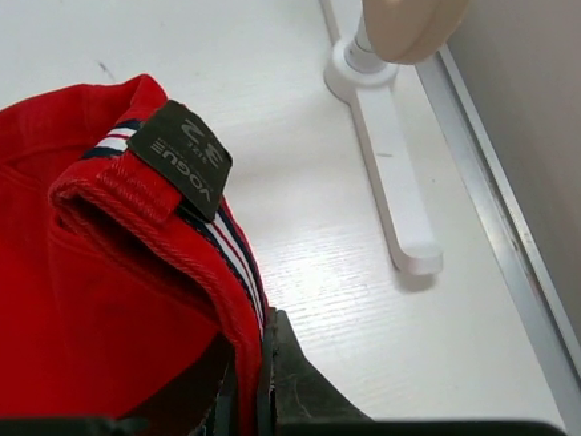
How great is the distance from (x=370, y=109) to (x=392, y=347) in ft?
0.609

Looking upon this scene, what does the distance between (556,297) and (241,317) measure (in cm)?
38.0

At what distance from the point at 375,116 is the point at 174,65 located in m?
0.172

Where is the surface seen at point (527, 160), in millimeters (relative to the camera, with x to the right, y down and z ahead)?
(200, -48, 452)

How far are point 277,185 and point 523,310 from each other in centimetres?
21.1

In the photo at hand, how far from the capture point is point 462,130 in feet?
1.539

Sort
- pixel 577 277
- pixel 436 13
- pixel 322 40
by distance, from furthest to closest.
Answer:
pixel 322 40, pixel 577 277, pixel 436 13

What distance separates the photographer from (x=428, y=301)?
1.257 ft

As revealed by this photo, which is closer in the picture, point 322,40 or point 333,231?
point 333,231

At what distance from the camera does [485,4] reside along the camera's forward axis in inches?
18.52

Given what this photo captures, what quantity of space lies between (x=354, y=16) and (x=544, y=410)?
346 millimetres

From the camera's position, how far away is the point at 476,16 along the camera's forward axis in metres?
0.485

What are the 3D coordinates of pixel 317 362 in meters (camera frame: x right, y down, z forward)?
(0.018, 0.099, 0.356)

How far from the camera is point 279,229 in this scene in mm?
394

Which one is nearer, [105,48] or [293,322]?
[293,322]

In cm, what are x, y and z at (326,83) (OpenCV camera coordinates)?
(3.0, -11.3, 45.2)

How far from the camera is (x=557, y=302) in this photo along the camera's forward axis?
1.361ft

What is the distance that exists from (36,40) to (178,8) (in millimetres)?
124

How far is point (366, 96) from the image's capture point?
42.8cm

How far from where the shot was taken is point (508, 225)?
44.0 cm

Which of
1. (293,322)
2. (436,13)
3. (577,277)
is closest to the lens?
(436,13)

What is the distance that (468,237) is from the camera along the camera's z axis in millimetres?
408

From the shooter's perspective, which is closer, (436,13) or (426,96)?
(436,13)
